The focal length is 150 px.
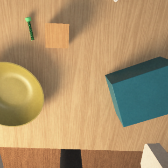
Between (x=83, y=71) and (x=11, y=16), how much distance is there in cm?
20.5

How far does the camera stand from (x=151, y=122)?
1.519 feet

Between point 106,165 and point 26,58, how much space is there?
148.2 cm

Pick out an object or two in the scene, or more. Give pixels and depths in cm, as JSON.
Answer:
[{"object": "bowl", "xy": [7, 94], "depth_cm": 38.2}, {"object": "cube", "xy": [57, 35], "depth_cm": 30.2}, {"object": "box", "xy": [145, 90], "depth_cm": 35.0}, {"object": "bolt", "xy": [29, 26], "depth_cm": 32.4}]

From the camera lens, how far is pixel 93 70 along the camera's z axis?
0.39 metres

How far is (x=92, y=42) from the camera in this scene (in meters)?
0.36

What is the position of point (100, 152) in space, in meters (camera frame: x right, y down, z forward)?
(0.151, 0.643, 1.455)

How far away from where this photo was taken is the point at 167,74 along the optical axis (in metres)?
0.34

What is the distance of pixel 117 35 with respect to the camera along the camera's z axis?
0.36m

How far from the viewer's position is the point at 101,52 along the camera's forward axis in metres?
0.37

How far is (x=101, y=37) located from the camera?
1.179 ft

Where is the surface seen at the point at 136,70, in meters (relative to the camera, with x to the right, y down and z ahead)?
(0.117, -0.030, 0.358)

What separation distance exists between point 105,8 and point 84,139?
357mm

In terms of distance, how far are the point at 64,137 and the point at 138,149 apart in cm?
23.5

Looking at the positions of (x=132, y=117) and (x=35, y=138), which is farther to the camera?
(x=35, y=138)

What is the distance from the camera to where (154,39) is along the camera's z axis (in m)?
0.37
